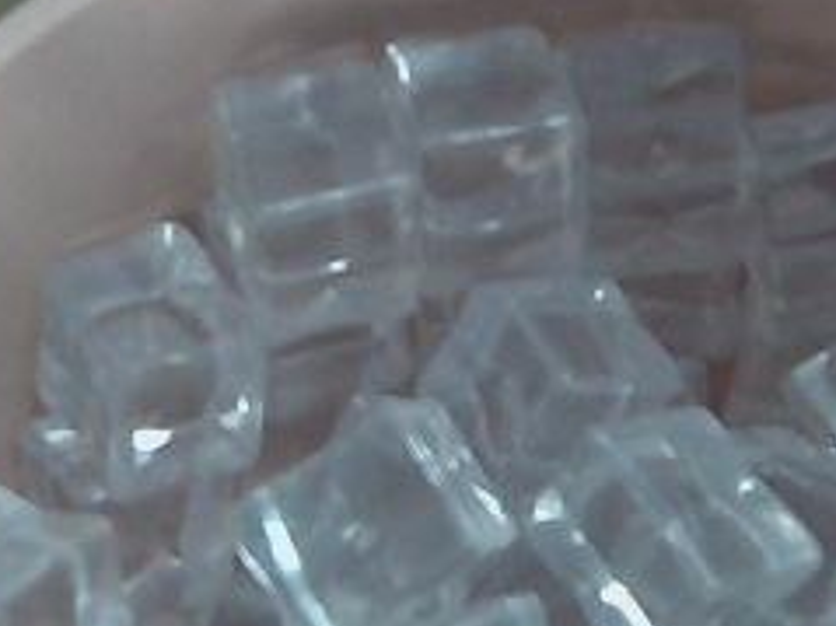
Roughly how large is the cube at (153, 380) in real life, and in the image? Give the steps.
True span ≈ 2.9 cm
Edges: (109, 247), (186, 479)
Span in pixels = √((186 − 109)² + (479 − 247)²) = 244 px
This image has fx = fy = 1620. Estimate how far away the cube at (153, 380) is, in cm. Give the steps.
Distance = focal length × true span ÷ span in pixels = 1620 × 2.9 ÷ 244 = 19.3 cm
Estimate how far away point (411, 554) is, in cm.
18.3
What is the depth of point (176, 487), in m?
0.192
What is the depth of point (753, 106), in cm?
19.3
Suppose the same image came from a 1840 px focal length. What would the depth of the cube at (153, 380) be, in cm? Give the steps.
Distance = focal length × true span ÷ span in pixels = 1840 × 2.9 ÷ 244 = 21.9 cm
